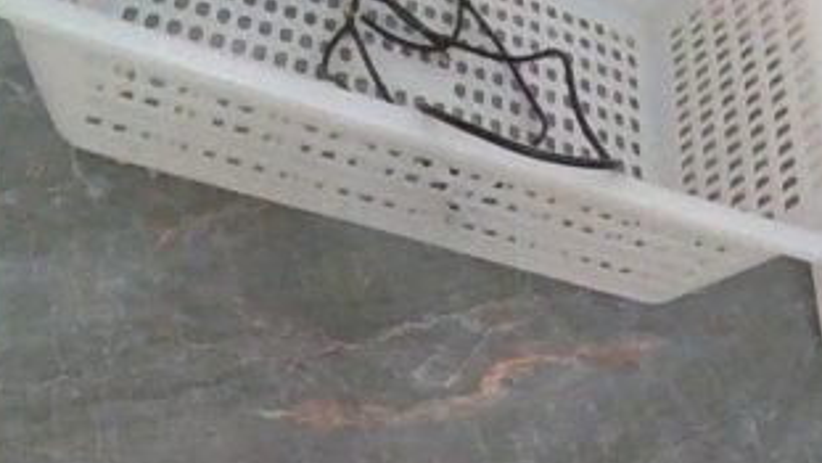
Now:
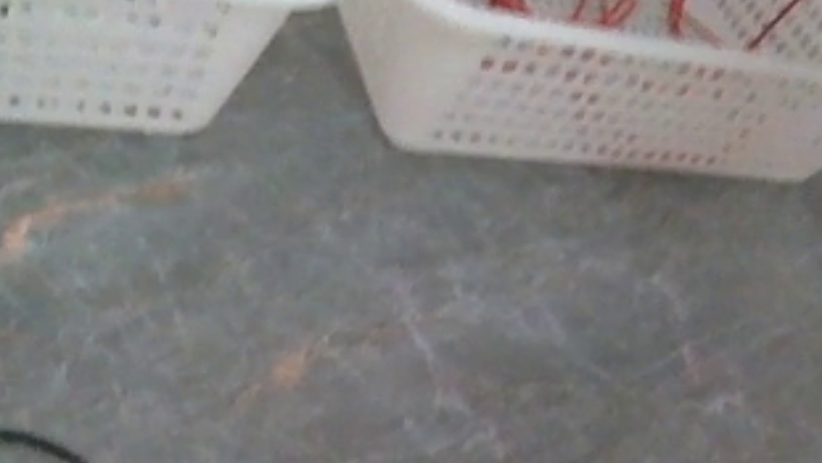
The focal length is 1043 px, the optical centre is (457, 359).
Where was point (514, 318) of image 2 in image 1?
out of view
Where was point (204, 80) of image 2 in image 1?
[690, 276]
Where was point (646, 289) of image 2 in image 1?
out of view
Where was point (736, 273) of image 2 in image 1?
out of view
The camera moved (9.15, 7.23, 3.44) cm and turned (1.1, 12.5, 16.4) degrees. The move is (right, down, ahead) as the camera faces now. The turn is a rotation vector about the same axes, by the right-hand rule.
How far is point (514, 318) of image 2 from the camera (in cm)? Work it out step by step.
Match in image 1: out of view, so can't triangulate
Depth by eye: about 46.3 cm
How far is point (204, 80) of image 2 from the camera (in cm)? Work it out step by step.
Match in image 1: (690, 276)
Lens distortion: small
Corrected for the turn = (690, 276) rotated by (-1.1, -12.5, -16.4) degrees = (432, 269)
Shift in x = 432 - 204 = 228 px
Pixels from centre = 432 - 457 = -25 px
Depth = (focal length * move right - pixels from centre * move ahead) / shift = (1043 * 9.15 - (-25) * 3.44) / 228 = (9543.45 - (-86)) / 228 = 9629.45 / 228 = 42.2 cm
